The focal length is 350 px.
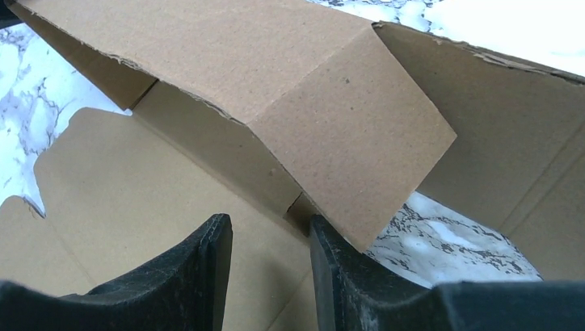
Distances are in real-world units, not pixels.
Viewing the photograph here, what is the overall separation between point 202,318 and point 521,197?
0.104m

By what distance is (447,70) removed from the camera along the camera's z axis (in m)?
0.093

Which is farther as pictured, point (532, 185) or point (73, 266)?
point (73, 266)

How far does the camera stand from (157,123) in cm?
22.9

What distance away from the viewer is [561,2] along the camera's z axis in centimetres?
18.0

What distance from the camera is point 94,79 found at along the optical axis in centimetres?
21.5

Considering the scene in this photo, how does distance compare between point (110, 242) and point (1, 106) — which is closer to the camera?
point (110, 242)

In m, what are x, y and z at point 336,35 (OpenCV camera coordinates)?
(0.012, -0.034, 0.095)

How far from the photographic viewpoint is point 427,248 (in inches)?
5.97

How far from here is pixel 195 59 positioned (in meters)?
0.101

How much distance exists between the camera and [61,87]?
28.9 cm

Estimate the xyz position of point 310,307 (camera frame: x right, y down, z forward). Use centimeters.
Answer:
(0.8, 6.3, 15.5)

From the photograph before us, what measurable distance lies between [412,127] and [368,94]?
0.053 feet

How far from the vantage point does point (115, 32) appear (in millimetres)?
118

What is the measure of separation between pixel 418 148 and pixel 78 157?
9.36 inches

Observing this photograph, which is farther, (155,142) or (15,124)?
(15,124)

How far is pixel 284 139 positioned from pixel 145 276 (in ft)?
0.151

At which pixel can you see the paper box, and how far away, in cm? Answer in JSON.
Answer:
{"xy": [300, 80], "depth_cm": 8.9}
